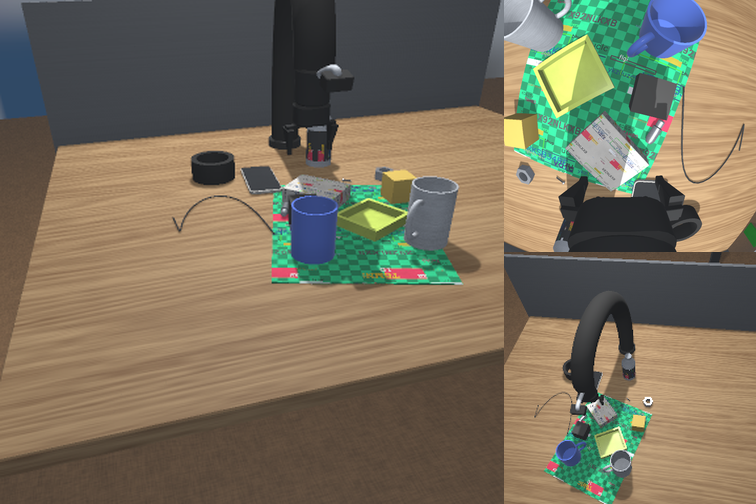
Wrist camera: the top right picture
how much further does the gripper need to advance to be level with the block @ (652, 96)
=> 5.6 centimeters.
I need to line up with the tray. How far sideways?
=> Close to 8.1 centimeters left.
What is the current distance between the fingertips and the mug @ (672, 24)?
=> About 25.6 centimeters.
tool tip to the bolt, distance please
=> Close to 19.4 centimeters.
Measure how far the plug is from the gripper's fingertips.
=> 11.4 centimeters in a straight line.
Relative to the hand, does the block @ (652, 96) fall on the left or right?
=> right
